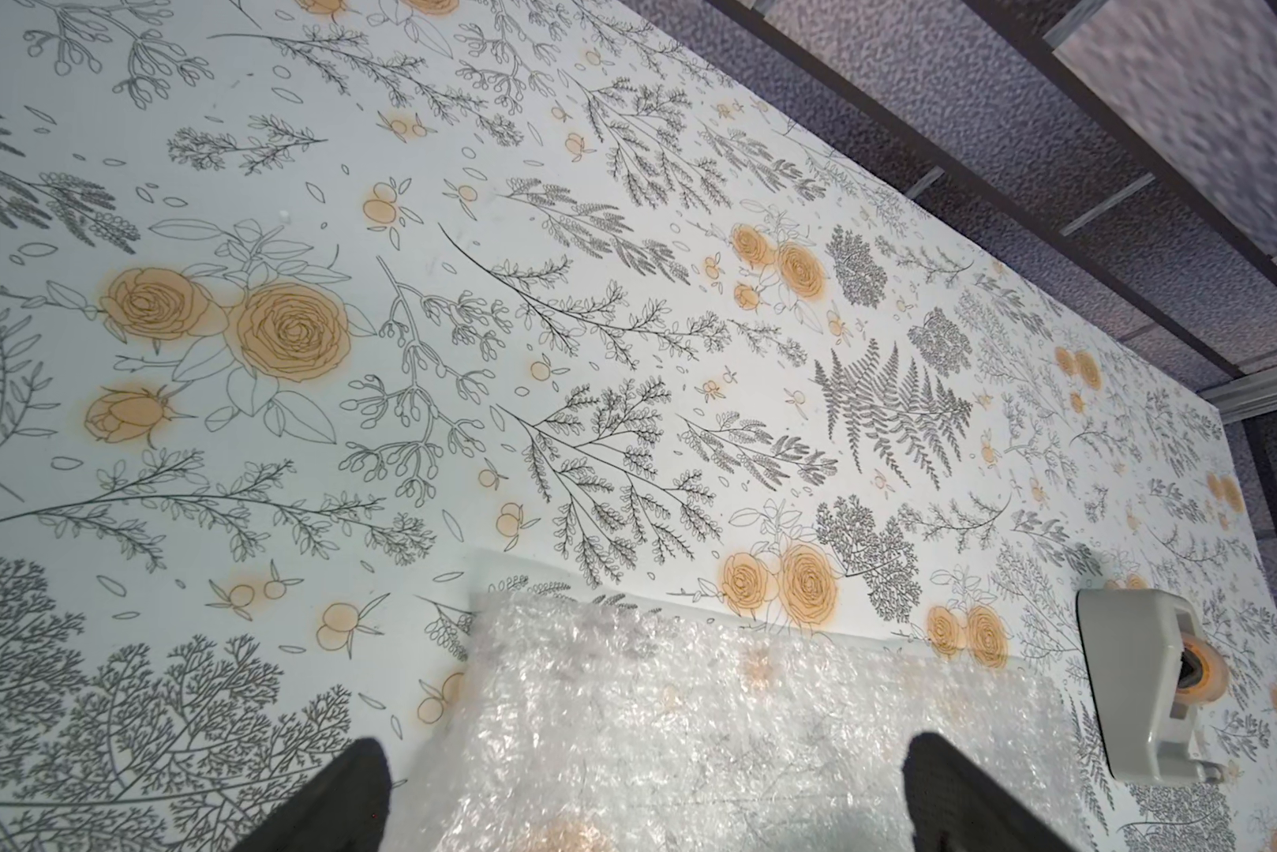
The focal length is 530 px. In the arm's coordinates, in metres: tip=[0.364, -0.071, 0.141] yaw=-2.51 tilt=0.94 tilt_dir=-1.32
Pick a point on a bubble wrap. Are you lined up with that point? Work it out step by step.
Bubble wrap: at (656, 777)
Spot straight below the gripper: (490, 720)
Error right in the picture ≈ 0.070 m
Error up in the picture ≈ -0.021 m
Picture right, in the arm's axes = (cos(yaw), sin(yaw)) = (cos(-2.51), sin(-2.51)) = (-0.807, -0.590)
Picture up, in the arm's axes = (-sin(yaw), cos(yaw)) = (0.590, -0.807)
Move = error right × picture right + error up × picture up = 0.070 × (-0.807, -0.590) + (-0.021) × (0.590, -0.807) = (-0.069, -0.024) m
New position = tip + move = (0.364, -0.071) + (-0.069, -0.024) = (0.295, -0.095) m
Length of the move = √((-0.069)² + (-0.024)²) = 0.073 m
Lined up (within 0.02 m)? 0.073 ≥ 0.02, so no
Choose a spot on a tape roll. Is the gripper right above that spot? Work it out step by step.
Tape roll: at (1203, 668)
Spot straight below the gripper: (490, 720)
Error right in the picture ≈ 0.437 m
Error up in the picture ≈ 0.018 m
Picture right, in the arm's axes = (cos(yaw), sin(yaw)) = (cos(-2.51), sin(-2.51)) = (-0.807, -0.590)
Picture up, in the arm's axes = (-sin(yaw), cos(yaw)) = (0.590, -0.807)
Move = error right × picture right + error up × picture up = 0.437 × (-0.807, -0.590) + 0.018 × (0.590, -0.807) = (-0.342, -0.272) m
New position = tip + move = (0.364, -0.071) + (-0.342, -0.272) = (0.022, -0.343) m
Length of the move = √((-0.342)² + (-0.272)²) = 0.437 m
Lined up (within 0.02 m)? 0.437 ≥ 0.02, so no
